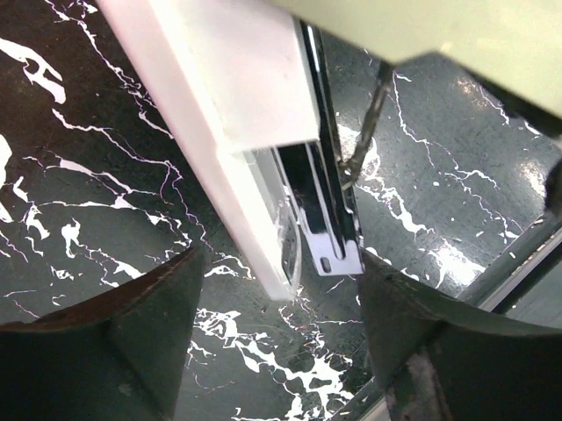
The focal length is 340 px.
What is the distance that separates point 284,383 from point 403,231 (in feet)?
0.46

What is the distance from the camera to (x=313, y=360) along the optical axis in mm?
248

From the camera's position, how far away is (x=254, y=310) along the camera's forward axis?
0.753 feet

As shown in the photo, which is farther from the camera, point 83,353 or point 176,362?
point 176,362

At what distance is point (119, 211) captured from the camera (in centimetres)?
19.9

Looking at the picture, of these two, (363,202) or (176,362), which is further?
(363,202)

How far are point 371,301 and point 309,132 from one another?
0.282 ft

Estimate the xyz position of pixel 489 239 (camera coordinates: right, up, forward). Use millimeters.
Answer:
(151, -18, 248)

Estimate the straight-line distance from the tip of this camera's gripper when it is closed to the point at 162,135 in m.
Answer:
0.10

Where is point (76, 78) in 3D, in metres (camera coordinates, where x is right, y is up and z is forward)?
(-0.108, 0.071, 0.178)

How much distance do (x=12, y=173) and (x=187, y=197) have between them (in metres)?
0.09

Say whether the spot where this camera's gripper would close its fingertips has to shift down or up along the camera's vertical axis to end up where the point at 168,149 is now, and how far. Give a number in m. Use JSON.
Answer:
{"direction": "up", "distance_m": 0.056}

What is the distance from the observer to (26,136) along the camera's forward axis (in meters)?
0.18

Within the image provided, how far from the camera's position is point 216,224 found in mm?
210

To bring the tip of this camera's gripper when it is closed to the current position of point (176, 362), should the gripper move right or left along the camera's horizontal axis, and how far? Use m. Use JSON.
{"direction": "left", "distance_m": 0.034}

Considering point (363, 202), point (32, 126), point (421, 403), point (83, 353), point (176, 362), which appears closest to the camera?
point (83, 353)

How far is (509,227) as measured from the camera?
24.8cm

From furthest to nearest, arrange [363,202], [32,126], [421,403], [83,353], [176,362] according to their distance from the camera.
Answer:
[363,202], [32,126], [176,362], [421,403], [83,353]

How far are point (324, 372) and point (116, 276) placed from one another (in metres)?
0.16

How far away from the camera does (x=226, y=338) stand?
0.23 metres

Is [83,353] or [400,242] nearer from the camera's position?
[83,353]

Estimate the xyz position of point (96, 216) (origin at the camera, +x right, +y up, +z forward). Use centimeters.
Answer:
(-10.8, -0.1, 19.7)

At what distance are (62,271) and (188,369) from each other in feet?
0.34

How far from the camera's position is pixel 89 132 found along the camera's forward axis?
0.19 metres

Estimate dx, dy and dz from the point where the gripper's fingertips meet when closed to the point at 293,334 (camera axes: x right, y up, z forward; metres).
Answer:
(0.010, -0.065, 0.090)

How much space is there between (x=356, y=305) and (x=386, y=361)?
0.14 m

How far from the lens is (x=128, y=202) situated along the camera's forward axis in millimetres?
198
